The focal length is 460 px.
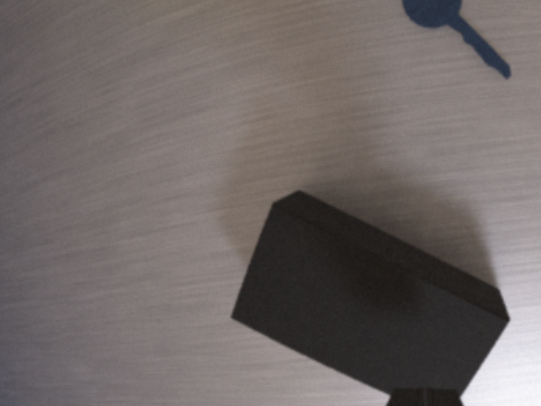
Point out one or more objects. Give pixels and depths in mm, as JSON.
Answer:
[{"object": "key", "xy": [445, 12], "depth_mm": 153}, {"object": "box", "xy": [366, 301], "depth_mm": 151}]

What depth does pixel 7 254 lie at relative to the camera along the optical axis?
26.2 centimetres

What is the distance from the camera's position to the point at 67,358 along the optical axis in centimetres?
25.8

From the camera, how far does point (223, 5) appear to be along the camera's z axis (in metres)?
0.19

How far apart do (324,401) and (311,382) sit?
0.01 meters

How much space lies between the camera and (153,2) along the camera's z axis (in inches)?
7.84

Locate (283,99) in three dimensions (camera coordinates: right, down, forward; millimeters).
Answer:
(4, -42, 184)

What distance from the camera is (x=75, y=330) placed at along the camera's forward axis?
25.0cm

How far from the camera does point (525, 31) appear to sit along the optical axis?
0.481ft

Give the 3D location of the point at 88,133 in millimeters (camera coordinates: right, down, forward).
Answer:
(-94, -36, 222)

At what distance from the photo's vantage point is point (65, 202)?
0.23 meters

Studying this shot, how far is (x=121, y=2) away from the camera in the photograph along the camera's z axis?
0.674 ft
